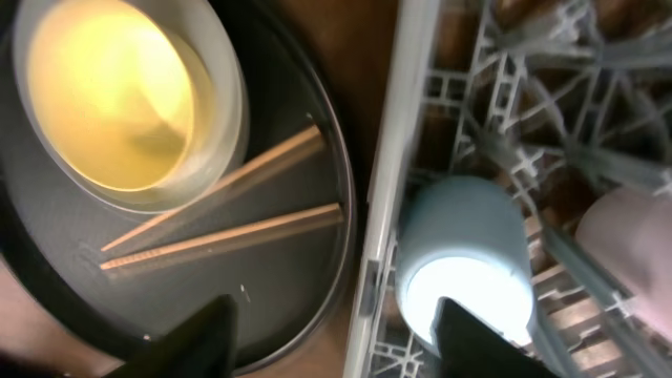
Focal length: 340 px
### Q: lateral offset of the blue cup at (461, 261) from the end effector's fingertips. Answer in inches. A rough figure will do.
It's 2 inches to the right.

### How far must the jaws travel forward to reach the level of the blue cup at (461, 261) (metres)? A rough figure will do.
I'd say 0.04 metres.

